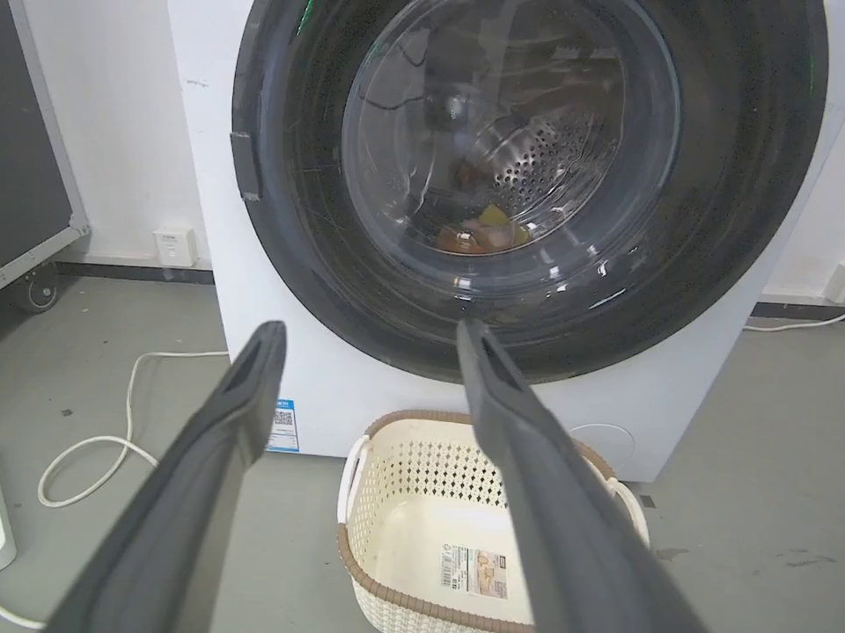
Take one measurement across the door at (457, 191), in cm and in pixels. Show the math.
True size ~ 48.4 cm
Endpoints: (240, 191), (797, 191)
Apparent size = 797 - 240 = 557 px
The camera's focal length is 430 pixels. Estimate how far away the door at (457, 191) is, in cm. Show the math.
Distance = focal length * true size / apparent size = 430 * 48.4 / 557 = 37.4 cm
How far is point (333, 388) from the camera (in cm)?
57.7
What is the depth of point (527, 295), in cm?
46.1
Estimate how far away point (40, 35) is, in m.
0.880
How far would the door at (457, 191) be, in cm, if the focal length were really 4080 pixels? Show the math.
Distance = focal length * true size / apparent size = 4080 * 48.4 / 557 = 354.5 cm
